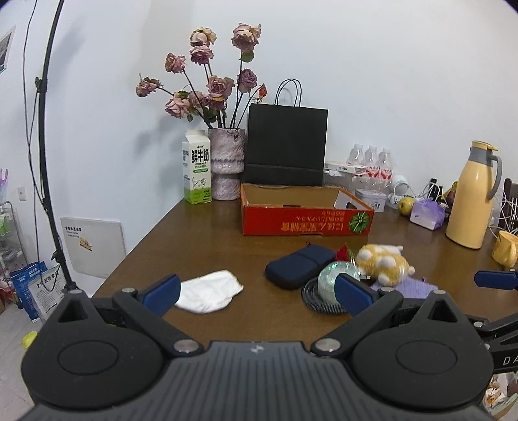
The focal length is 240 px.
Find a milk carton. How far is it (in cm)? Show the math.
Pixel: (196, 166)
Endpoints: (182, 167), (211, 166)
Size in pixels = sqrt((211 - 182)^2 + (167 - 166)^2) = 29 px
Actual size: about 9.4 cm
Depth = focal length * actual size / size in pixels = 240 * 9.4 / 29 = 77.8 cm
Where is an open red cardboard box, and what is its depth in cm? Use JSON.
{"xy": [304, 222], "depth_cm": 55.8}
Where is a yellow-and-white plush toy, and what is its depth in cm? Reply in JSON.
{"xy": [383, 262], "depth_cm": 34.5}
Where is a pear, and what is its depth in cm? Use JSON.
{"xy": [406, 204], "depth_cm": 73.9}
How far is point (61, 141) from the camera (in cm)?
84.1
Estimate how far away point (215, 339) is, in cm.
26.7
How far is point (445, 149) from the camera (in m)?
0.83
